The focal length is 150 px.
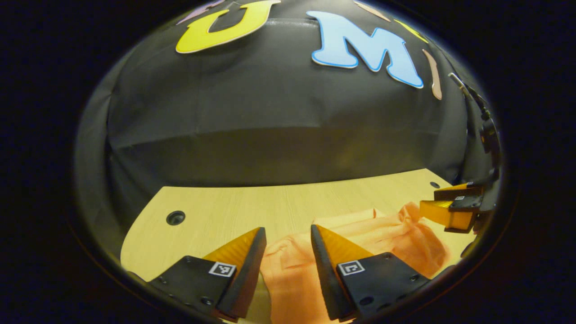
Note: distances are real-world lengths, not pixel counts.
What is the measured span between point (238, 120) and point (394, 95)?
0.43 m

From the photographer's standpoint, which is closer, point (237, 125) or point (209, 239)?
point (209, 239)

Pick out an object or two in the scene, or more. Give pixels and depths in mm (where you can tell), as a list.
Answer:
- shirt (359,243)
- table (216,212): 290 mm

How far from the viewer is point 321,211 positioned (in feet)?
1.00

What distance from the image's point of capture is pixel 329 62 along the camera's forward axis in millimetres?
243

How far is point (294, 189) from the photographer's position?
38.4 centimetres

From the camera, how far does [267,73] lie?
0.849ft

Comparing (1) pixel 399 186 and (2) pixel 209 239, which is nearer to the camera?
(2) pixel 209 239

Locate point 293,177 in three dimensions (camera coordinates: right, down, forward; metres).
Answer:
(0.013, 0.036, 0.391)

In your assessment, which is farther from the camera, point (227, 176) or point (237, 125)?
point (227, 176)

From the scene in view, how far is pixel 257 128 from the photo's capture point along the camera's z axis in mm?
315

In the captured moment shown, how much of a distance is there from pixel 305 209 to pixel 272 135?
0.21 meters

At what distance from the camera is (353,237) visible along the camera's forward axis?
8.53 inches

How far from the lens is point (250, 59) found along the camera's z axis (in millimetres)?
239

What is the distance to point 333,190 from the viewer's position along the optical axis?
1.242 ft

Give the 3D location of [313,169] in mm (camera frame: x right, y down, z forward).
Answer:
(69, 12, 385)

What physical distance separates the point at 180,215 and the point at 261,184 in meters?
0.24

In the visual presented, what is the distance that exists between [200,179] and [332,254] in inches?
16.43
